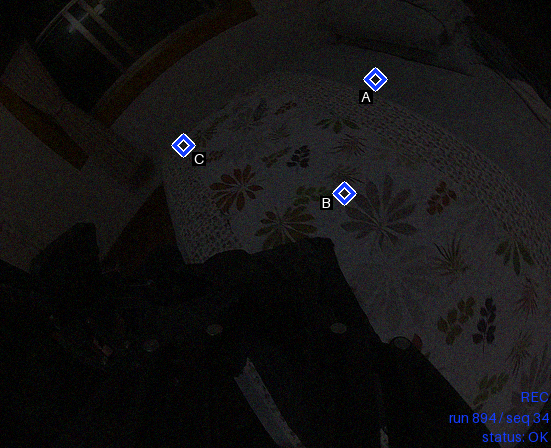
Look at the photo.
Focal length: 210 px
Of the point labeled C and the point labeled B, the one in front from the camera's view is the point labeled B.
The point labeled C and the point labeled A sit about 0.865 m from each other.
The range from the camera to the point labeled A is 0.574 m.
